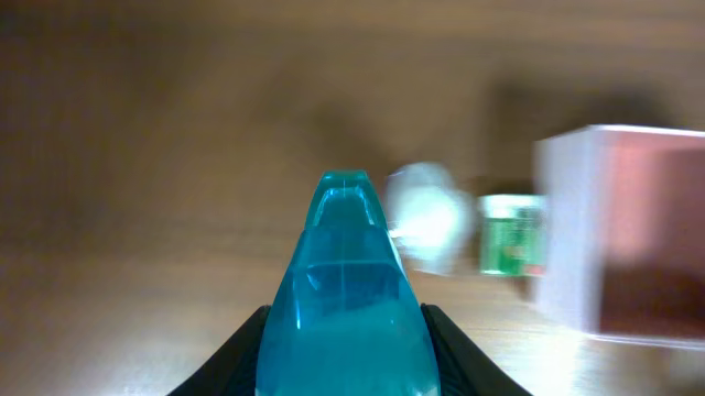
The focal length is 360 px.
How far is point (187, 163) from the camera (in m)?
0.396
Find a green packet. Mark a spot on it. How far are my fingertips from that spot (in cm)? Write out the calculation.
Where the fingertips would meet: pixel (351, 325), depth ≈ 9.5 cm
Green packet: pixel (512, 212), depth ≈ 37.6 cm
Forward = object depth - fingertip depth = 37.6 - 9.5 = 28.1 cm
Right of the fingertips ≈ 16.8 cm
Down from the fingertips ≈ -1.9 cm
Straight-line distance = √(forward² + right² + down²) = √(28.1² + 16.8² + (-1.9)²) = 32.8 cm
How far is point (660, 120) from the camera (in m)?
0.406
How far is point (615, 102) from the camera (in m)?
0.404
